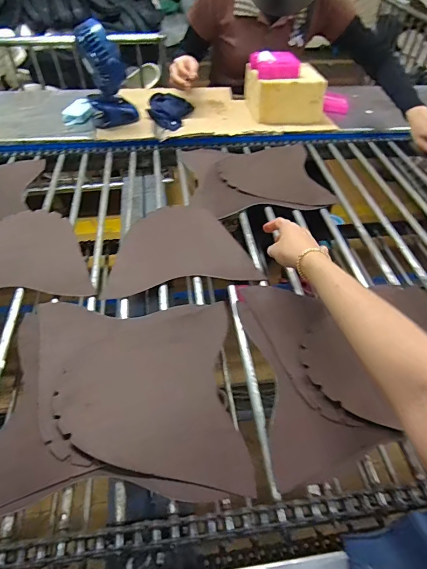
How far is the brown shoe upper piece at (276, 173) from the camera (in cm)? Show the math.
Edges: (218, 164), (336, 202)
Physical size ~ 28.5 cm
Size in the image = sqrt((336 - 218)**2 + (202 - 164)**2) = 124 px
Focal length ~ 370 px
Distance from the camera = focal length * physical size / size in the image = 370 * 28.5 / 124 = 85.0 cm
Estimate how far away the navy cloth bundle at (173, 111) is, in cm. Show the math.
Edges: (149, 99), (181, 125)
Physical size ~ 11.1 cm
Size in the image = sqrt((181 - 149)**2 + (125 - 99)**2) = 41 px
Distance from the camera = focal length * physical size / size in the image = 370 * 11.1 / 41 = 100.2 cm
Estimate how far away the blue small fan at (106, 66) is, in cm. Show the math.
Edges: (88, 19), (118, 126)
Physical size ~ 26.6 cm
Size in the image = sqrt((118 - 88)**2 + (126 - 19)**2) = 111 px
Distance from the camera = focal length * physical size / size in the image = 370 * 26.6 / 111 = 88.7 cm
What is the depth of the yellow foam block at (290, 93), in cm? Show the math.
Edges: (244, 89), (326, 89)
Physical size ~ 22.1 cm
Size in the image = 326 - 244 = 82 px
Distance from the camera = focal length * physical size / size in the image = 370 * 22.1 / 82 = 99.7 cm
